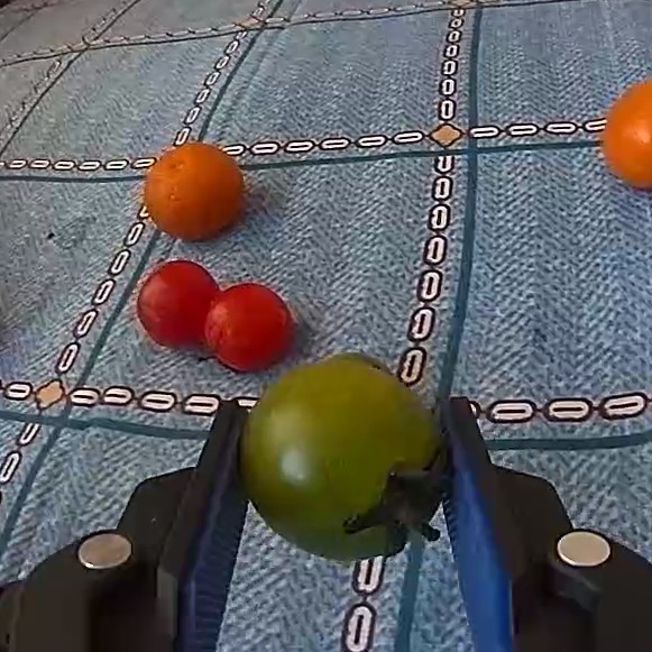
What's the camera's distance to the green tomato at pixel x=328, y=432? Answer: 10.0 centimetres
4 centimetres of clearance, enough for the red tomato at pixel x=247, y=320? (yes/no) Answer: yes
